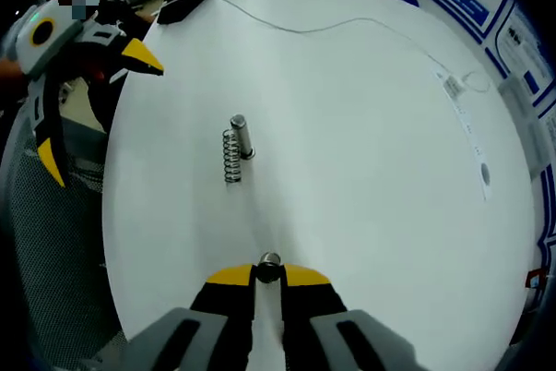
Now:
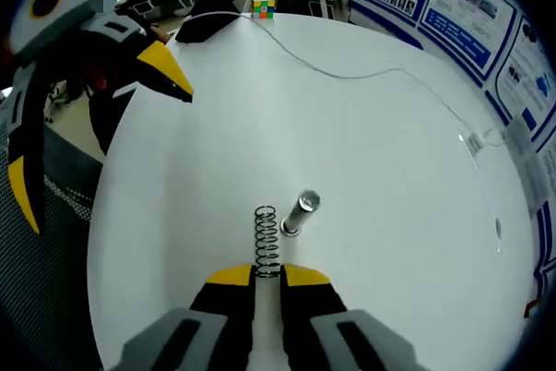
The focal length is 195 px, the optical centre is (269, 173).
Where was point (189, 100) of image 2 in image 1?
[163, 76]
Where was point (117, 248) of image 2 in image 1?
[126, 198]
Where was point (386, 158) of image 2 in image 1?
[344, 98]
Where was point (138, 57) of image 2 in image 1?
[123, 53]
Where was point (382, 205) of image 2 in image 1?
[336, 138]
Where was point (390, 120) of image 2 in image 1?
[353, 66]
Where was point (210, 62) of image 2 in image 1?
[188, 39]
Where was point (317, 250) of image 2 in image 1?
[274, 176]
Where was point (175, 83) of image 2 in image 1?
[151, 67]
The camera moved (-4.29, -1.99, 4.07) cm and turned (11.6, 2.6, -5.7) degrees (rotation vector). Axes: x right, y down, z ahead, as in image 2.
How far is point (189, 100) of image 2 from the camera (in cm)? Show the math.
Match in image 1: (163, 76)
Lens distortion: too large to triangulate
Depth ≈ 10.7 cm
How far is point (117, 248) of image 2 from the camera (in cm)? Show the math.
Match in image 1: (126, 198)
Lens distortion: too large to triangulate
Depth ≈ 12.4 cm
